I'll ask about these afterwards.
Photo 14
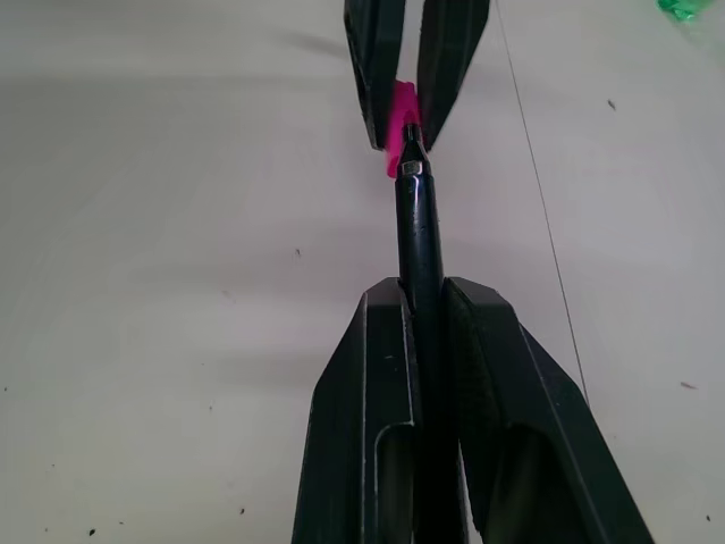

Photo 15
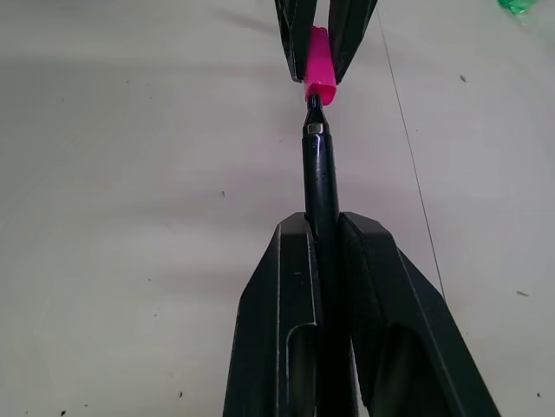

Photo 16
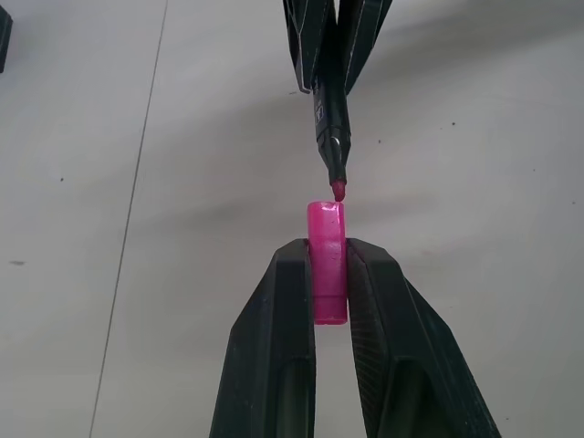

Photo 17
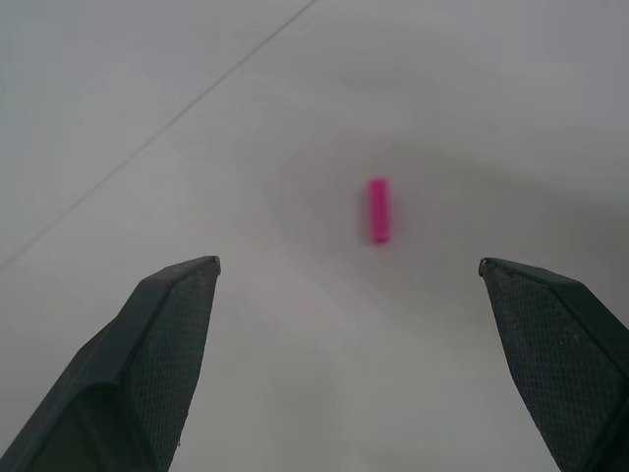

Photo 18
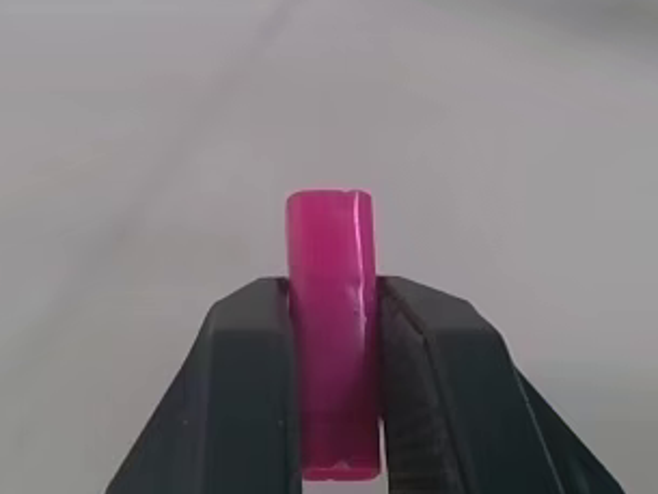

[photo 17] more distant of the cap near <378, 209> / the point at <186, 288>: The cap near <378, 209>
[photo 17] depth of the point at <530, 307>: 7.9 cm
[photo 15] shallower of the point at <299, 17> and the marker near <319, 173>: The marker near <319, 173>
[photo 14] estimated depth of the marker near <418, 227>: 9.7 cm
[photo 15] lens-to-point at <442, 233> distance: 25.0 cm
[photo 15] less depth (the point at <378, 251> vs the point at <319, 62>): The point at <378, 251>
